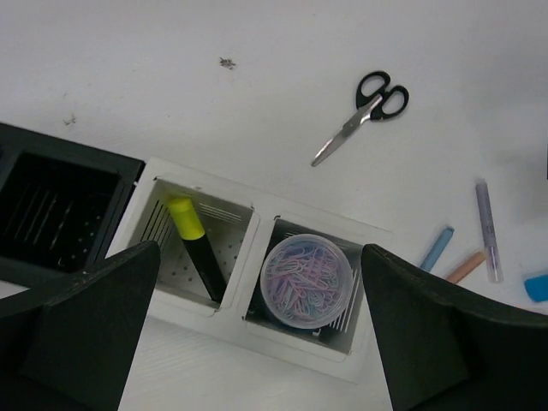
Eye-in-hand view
If you had to nudge the scissors into the gripper's reach, which direction, left or right, in the camera frame would you nudge it? left
In which direction, left or right, would the scissors travel across the frame if it were taken away from the middle? right
